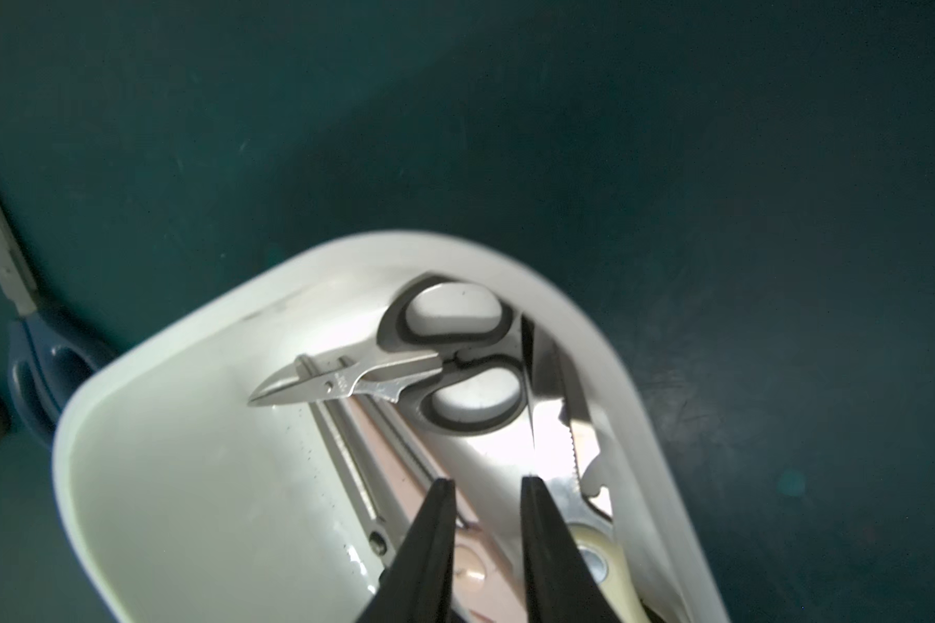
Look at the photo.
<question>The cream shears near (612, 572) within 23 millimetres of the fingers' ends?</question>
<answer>No</answer>
